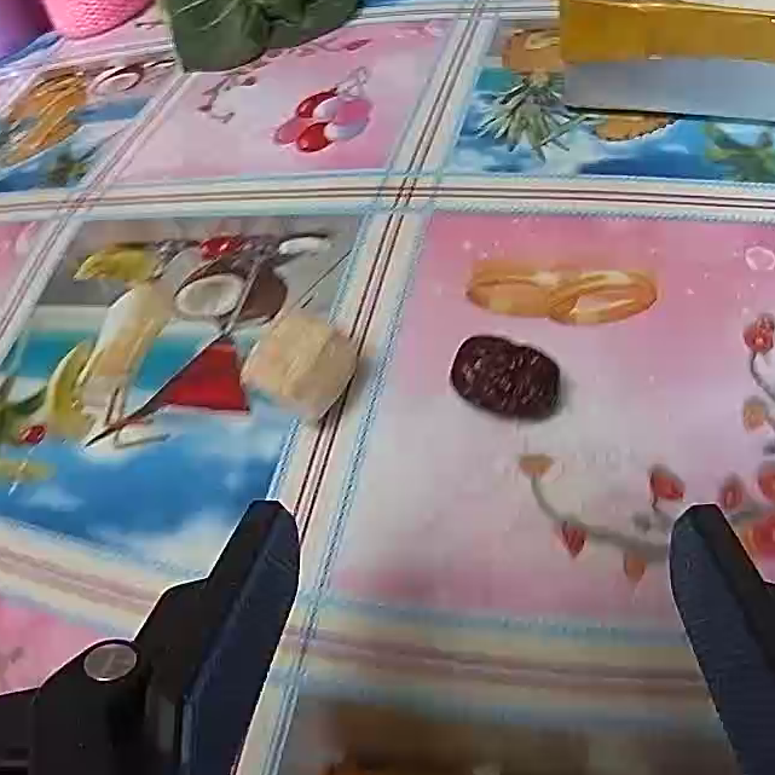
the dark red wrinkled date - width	0.020 m.
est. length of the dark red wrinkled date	0.030 m.
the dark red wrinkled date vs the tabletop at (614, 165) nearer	The dark red wrinkled date.
